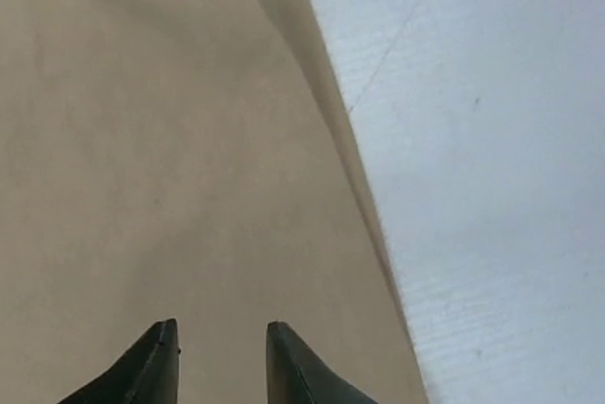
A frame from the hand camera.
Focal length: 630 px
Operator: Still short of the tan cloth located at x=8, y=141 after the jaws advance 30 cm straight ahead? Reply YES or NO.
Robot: NO.
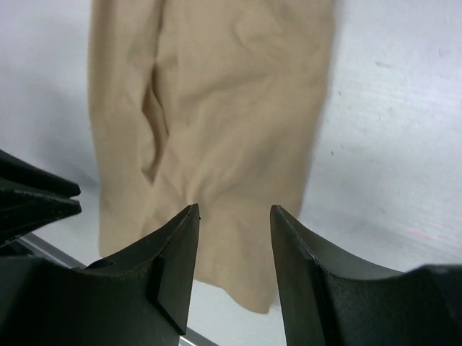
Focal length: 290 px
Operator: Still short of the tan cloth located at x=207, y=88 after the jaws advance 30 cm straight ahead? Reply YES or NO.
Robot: NO.
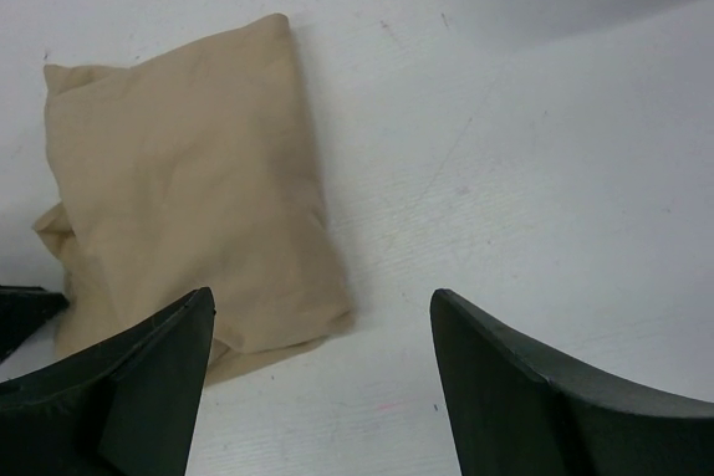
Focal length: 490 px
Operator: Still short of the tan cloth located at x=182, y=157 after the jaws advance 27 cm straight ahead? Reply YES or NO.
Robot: NO.
